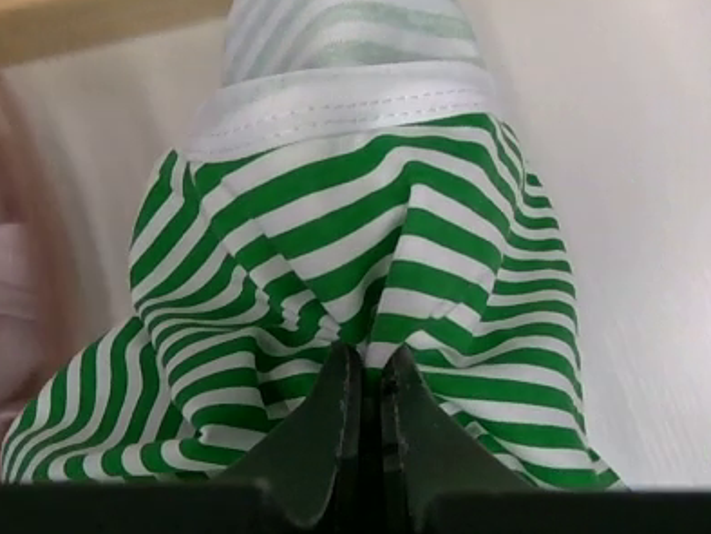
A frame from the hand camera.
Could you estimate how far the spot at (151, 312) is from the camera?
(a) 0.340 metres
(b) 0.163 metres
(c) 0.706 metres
b
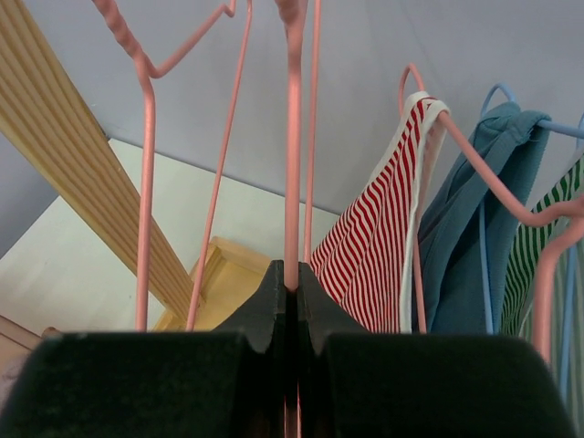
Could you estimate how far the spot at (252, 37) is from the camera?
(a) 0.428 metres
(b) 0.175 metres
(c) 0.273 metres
a
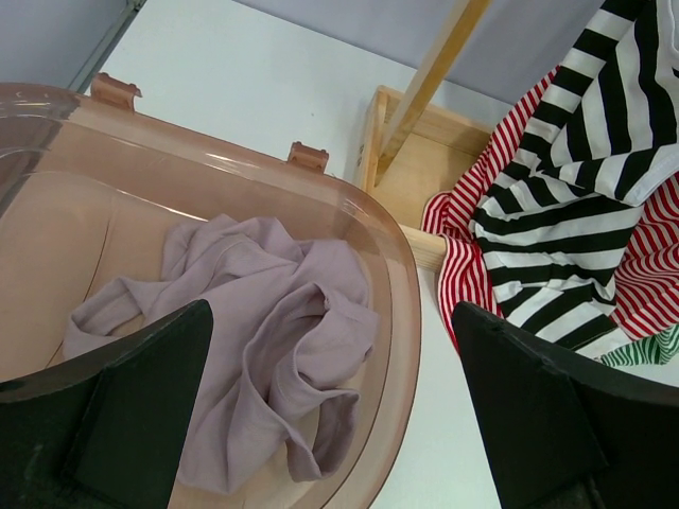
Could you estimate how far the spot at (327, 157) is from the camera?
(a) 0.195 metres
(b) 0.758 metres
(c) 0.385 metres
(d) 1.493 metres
c
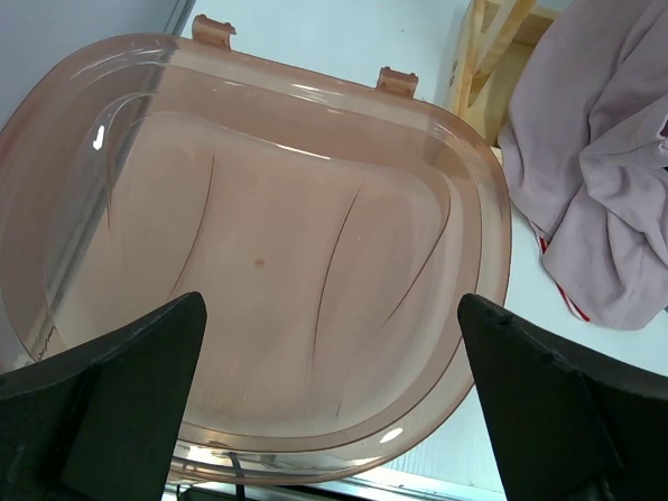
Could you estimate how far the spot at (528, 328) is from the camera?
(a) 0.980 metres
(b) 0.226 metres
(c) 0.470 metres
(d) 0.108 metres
d
